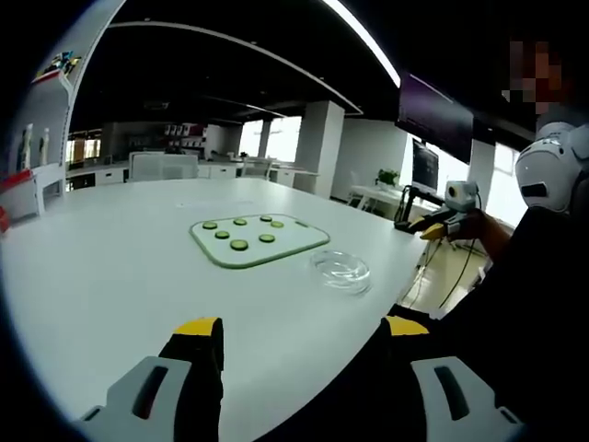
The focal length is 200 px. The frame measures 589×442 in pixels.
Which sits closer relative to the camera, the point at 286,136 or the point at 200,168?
the point at 200,168

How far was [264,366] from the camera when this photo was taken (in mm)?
138

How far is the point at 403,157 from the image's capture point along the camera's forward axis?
4.144 meters

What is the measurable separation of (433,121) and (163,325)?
1.184m

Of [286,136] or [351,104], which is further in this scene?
[286,136]

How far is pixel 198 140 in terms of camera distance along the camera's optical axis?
5.026 metres

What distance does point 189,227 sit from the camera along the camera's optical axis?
38.3cm

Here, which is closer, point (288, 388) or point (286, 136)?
point (288, 388)

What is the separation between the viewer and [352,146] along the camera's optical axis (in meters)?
5.023

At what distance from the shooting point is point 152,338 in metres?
0.124

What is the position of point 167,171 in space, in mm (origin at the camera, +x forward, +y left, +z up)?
(975, 828, 328)

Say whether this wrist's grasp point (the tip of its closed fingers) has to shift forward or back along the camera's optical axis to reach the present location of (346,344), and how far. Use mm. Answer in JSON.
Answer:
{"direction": "forward", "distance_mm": 52}

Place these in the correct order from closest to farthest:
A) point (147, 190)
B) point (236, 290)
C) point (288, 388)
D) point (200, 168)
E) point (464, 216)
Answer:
point (288, 388)
point (236, 290)
point (464, 216)
point (147, 190)
point (200, 168)

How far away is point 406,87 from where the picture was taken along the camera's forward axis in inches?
26.17

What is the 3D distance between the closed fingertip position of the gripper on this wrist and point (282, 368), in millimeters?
82

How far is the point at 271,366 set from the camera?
0.140 meters

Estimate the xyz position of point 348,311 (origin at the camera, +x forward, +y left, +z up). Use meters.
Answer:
(0.230, -0.061, -0.113)

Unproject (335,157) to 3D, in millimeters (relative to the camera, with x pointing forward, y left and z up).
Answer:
(4762, -885, 1712)

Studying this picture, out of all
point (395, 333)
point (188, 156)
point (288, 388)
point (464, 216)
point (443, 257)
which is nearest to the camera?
point (395, 333)

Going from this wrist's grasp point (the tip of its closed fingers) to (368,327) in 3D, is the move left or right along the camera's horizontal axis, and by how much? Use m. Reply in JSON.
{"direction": "right", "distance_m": 0.085}

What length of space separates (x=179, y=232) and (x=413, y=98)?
3.522 ft

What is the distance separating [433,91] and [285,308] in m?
1.158

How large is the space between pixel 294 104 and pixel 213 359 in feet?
18.741

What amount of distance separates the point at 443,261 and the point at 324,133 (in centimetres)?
370.4

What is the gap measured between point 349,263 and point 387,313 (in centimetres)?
14.0

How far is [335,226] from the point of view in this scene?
1.896 ft

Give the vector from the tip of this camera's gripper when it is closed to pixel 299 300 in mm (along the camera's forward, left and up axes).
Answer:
(116, -1, -48)
